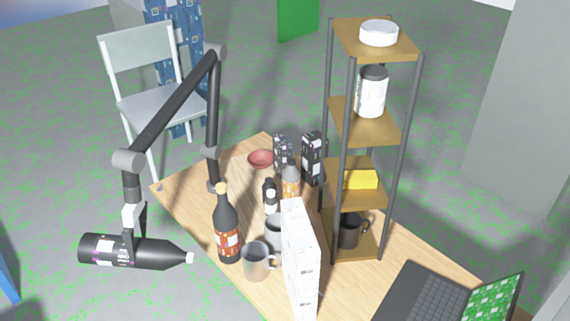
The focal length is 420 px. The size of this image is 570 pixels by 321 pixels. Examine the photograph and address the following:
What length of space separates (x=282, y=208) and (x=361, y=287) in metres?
0.37

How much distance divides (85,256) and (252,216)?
0.55 meters

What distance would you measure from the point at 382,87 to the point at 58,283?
1.81 metres

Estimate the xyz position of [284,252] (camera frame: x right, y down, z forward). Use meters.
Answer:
(-0.001, 0.262, 1.203)

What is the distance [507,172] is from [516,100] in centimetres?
43.0

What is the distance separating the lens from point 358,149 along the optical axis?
9.326 feet

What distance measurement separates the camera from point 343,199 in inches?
47.90

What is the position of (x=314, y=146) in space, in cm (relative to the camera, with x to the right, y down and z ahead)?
(10.5, -5.1, 149.7)

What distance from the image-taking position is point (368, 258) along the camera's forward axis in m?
1.34

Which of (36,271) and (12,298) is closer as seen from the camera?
(12,298)

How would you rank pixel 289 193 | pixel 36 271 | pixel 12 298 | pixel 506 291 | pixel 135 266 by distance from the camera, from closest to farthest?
1. pixel 506 291
2. pixel 135 266
3. pixel 289 193
4. pixel 12 298
5. pixel 36 271

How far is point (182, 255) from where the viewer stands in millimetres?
1198

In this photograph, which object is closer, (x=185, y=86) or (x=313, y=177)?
(x=185, y=86)

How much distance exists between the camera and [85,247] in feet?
3.82

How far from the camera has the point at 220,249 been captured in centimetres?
130.3

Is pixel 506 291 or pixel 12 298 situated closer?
pixel 506 291

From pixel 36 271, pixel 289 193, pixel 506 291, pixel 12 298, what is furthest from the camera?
pixel 36 271

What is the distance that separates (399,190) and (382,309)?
140.6cm

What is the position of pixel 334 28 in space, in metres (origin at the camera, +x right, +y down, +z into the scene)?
(0.125, -0.330, 1.054)

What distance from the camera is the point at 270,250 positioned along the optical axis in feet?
4.44

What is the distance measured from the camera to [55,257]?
2.15 meters

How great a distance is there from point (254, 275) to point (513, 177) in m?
1.76

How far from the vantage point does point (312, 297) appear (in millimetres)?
1107
